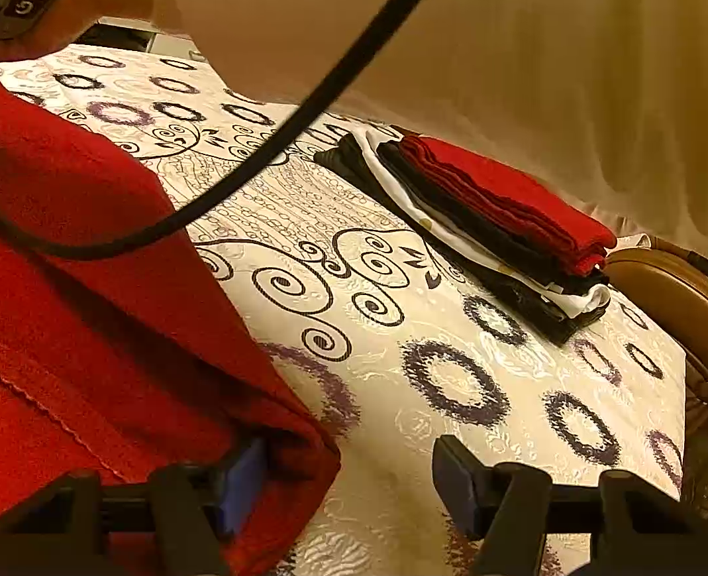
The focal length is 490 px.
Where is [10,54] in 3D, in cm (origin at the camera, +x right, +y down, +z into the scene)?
(-16.4, -11.7, 17.4)

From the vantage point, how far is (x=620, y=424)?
324 millimetres

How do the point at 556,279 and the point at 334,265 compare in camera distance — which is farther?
the point at 556,279

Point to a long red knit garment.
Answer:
[16,290]

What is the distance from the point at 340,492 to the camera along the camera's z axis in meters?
0.17

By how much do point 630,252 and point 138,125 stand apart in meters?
1.28

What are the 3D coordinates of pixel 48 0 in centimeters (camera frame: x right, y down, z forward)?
(-13.6, -13.3, 16.2)

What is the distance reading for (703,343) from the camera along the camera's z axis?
1.03 meters

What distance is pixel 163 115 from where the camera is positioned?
435 millimetres

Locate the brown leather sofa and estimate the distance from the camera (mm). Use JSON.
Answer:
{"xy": [691, 303], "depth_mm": 1031}

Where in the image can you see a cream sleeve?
(546, 32)

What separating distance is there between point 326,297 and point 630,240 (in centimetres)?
156.9

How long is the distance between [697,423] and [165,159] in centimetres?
137.2

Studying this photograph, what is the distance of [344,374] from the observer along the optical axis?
230 mm

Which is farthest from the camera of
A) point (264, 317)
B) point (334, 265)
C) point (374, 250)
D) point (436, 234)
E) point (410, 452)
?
point (436, 234)

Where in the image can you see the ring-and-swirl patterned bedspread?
(413, 330)

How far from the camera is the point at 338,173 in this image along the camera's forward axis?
0.48m

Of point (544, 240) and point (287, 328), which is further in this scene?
point (544, 240)

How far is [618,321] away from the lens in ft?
1.82

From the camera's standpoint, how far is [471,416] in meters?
0.25

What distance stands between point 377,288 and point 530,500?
9.47 inches
